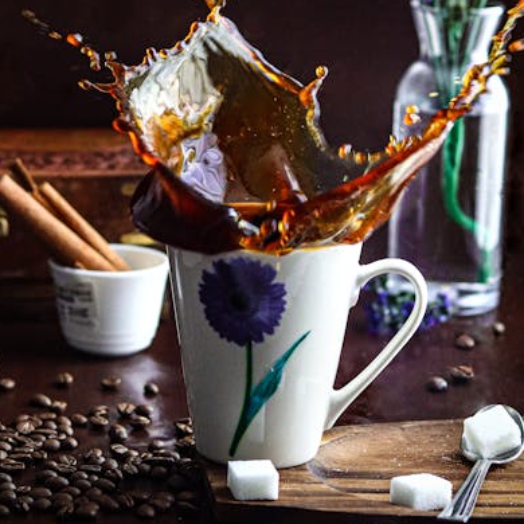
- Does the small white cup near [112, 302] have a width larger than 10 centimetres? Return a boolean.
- false
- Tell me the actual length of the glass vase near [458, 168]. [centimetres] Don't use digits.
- eighteen centimetres
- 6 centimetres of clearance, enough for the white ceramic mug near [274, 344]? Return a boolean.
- false
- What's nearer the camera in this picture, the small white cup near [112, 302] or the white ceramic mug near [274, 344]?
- the white ceramic mug
